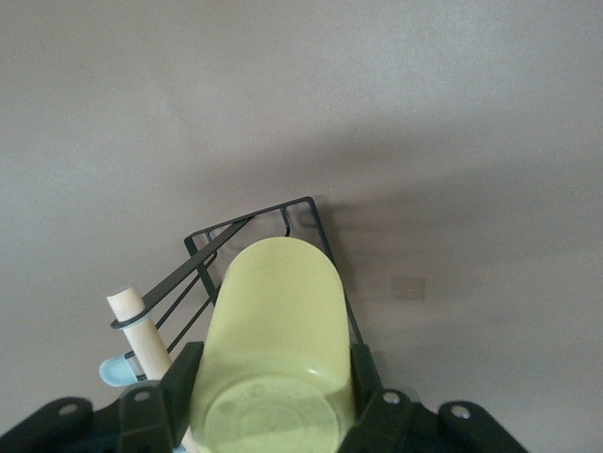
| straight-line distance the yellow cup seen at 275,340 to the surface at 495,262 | 10 in |
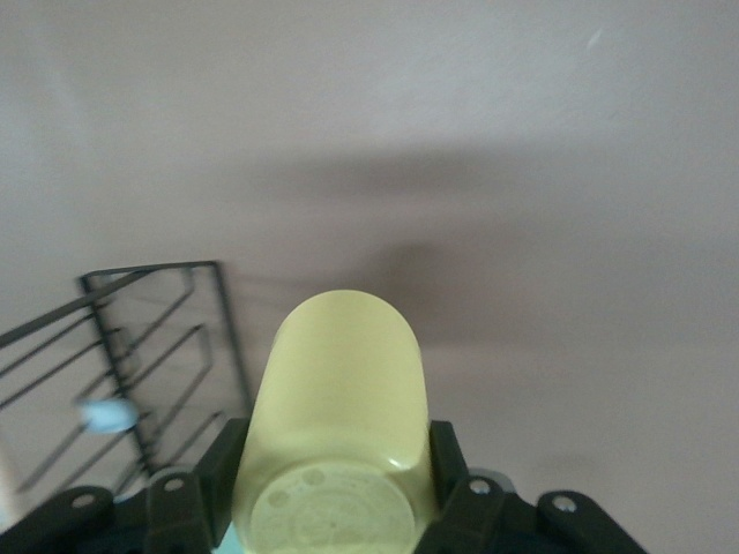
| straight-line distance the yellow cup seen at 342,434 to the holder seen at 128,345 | 14 in |
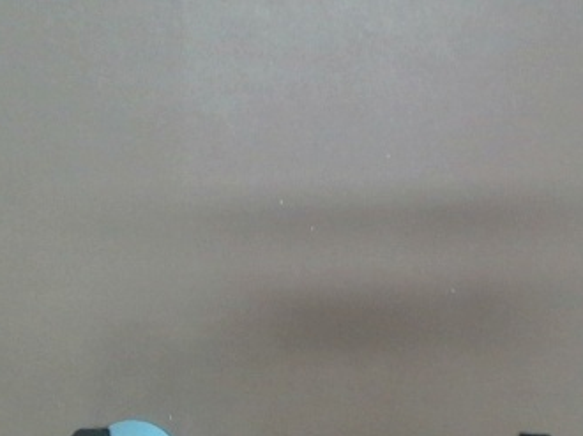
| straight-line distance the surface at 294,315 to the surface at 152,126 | 7 in |
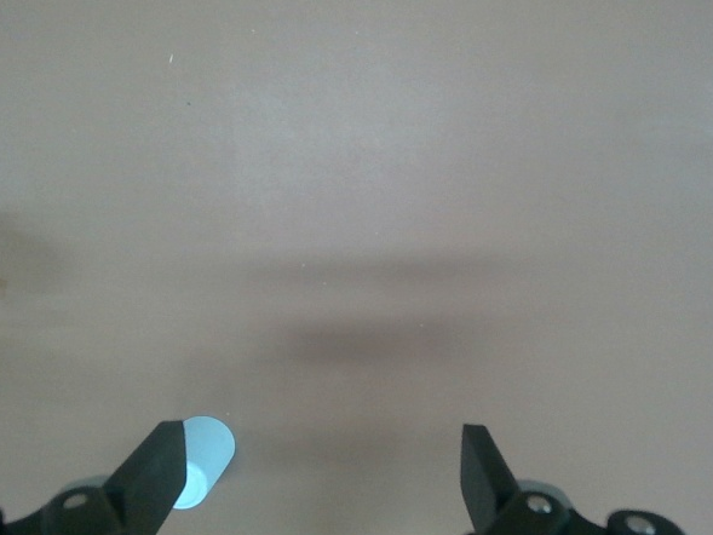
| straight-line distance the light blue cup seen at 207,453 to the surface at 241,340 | 5 in |
